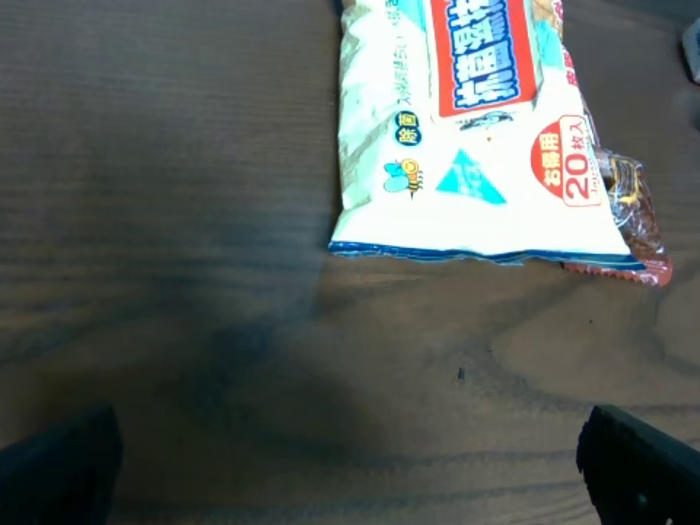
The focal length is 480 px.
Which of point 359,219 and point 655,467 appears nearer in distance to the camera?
point 655,467

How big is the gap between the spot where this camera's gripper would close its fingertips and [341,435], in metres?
0.080

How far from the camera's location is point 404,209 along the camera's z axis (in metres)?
0.184

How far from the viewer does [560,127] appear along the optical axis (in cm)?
19.2

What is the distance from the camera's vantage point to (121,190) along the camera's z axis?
7.20 inches

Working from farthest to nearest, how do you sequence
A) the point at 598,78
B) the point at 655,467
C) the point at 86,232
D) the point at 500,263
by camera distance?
1. the point at 598,78
2. the point at 500,263
3. the point at 86,232
4. the point at 655,467

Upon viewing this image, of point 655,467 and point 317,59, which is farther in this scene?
point 317,59

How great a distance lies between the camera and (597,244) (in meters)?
0.199

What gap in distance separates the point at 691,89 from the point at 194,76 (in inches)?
13.32

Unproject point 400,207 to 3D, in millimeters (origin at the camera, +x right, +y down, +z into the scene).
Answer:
(19, -21, 184)

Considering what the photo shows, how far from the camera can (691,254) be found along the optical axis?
0.263 meters

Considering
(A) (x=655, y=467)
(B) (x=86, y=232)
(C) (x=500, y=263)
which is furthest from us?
(C) (x=500, y=263)

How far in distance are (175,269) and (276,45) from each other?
5.10 inches

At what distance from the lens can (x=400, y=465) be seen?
0.172m

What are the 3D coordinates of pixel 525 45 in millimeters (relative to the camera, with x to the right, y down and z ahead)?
(75, -92, 201)

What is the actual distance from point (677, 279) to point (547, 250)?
0.361 feet

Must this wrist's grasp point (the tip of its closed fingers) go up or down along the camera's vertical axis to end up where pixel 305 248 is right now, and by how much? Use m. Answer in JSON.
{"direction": "up", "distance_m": 0.040}

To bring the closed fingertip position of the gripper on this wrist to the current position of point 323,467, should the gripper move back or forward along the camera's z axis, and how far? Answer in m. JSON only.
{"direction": "forward", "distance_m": 0.069}

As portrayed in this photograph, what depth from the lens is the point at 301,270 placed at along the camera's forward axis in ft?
0.626

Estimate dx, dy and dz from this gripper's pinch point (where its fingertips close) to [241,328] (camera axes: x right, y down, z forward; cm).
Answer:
(-3.9, -0.9, 8.0)

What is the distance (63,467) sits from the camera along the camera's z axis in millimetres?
77

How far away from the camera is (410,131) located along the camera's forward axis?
19.4cm

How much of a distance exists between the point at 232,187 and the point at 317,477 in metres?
0.117

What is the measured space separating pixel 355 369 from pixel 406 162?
8.4cm

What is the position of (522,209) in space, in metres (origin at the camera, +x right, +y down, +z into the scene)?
(0.070, -0.022, 0.193)

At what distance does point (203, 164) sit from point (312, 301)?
0.243 ft
